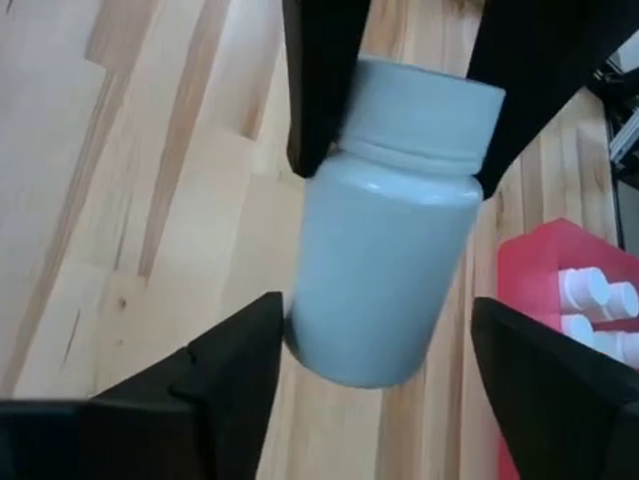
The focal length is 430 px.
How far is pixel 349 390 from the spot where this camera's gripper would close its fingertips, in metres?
0.214

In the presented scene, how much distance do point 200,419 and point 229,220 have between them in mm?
236

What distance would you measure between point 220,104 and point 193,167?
52 millimetres

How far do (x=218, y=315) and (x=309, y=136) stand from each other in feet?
0.666

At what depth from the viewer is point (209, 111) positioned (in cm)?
29.7

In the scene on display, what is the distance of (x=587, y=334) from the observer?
0.355 metres

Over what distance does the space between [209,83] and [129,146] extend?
7.4 cm

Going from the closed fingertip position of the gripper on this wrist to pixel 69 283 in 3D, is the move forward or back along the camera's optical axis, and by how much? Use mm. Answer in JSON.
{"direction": "forward", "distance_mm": 123}

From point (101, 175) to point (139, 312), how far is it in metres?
0.081

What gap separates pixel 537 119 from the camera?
8.9 centimetres

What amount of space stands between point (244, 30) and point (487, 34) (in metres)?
0.274

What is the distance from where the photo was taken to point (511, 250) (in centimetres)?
41.8

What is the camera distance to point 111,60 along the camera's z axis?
0.270 metres

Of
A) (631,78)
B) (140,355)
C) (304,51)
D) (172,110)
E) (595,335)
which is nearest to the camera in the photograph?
(304,51)

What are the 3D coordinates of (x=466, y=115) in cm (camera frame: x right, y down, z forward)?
(2.8, -2.4, 8.0)

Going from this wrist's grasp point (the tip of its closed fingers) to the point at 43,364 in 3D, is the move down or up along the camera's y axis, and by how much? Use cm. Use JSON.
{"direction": "down", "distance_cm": 4.1}

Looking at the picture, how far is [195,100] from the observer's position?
29.3 cm

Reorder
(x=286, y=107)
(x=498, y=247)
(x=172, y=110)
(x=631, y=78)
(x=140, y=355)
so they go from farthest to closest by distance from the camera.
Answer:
(x=631, y=78), (x=498, y=247), (x=286, y=107), (x=172, y=110), (x=140, y=355)

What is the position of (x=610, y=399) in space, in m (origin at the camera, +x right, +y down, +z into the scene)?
(0.041, 0.023, 0.058)

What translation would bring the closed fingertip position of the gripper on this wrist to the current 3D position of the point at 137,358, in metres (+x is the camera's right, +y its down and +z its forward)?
(-0.116, 0.044, 0.132)

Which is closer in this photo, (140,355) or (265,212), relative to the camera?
(140,355)

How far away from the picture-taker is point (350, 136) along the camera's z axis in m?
0.083

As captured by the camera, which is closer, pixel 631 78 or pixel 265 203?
pixel 265 203

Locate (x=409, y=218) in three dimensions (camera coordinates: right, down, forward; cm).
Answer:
(1.8, -0.4, 8.3)

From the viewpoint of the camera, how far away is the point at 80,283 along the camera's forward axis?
9.23 inches

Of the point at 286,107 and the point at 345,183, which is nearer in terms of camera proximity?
the point at 345,183

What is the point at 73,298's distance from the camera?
23.1 centimetres
